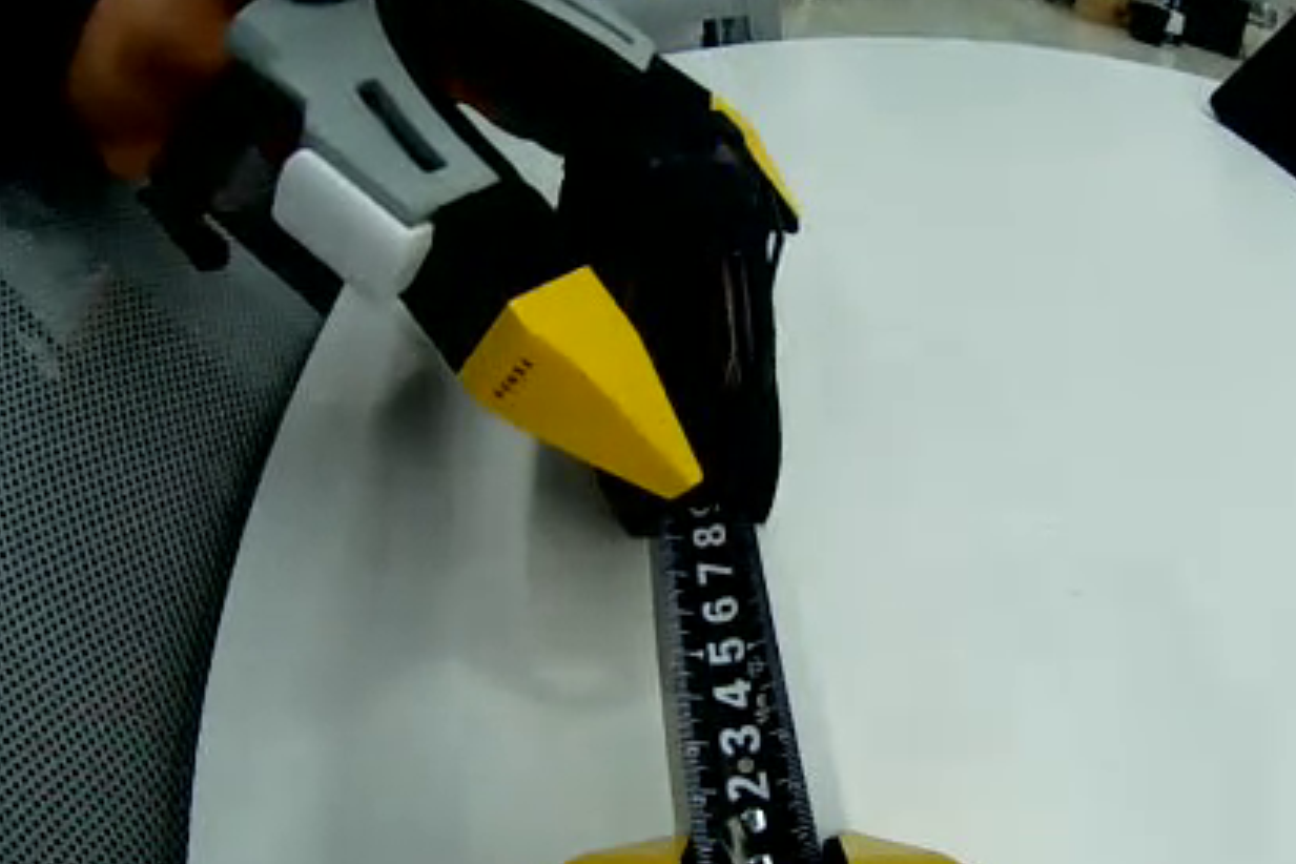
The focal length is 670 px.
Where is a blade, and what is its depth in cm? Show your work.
Pixel: (723, 666)
Edge pixels: (671, 718), (786, 695)
Size in the image = sqrt((786 - 671)^2 + (718 - 695)^2) = 117 px
True size: about 2.3 cm
Depth = focal length * true size / size in the image = 670 * 2.3 / 117 = 13.2 cm
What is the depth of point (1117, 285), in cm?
21.5
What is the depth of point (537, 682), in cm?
14.7
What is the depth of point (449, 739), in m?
0.140
